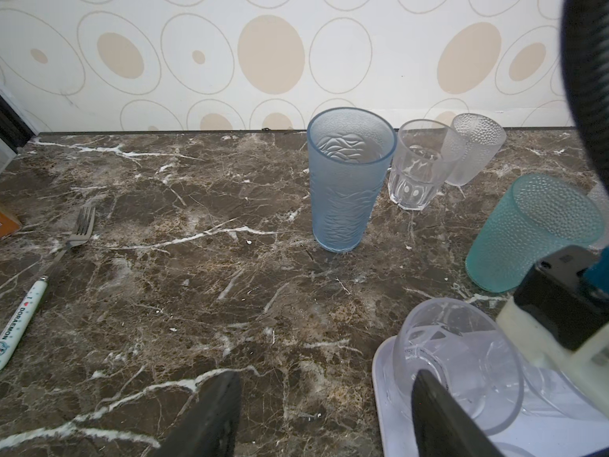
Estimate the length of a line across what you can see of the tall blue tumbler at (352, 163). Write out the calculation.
True size ≈ 14.4 cm
Opposite edges: (350, 108), (357, 244)
Apparent size = √((357 − 350)² + (244 − 108)²) = 136 px
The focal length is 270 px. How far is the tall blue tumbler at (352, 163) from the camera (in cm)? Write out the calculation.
Distance from the camera = focal length × true size / apparent size = 270 × 14.4 / 136 = 28.6 cm
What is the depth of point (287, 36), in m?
0.407
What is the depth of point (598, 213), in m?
0.239
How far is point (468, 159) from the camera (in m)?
0.380
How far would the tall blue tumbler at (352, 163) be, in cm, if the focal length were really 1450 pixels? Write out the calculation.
Distance from the camera = focal length × true size / apparent size = 1450 × 14.4 / 136 = 153.5 cm
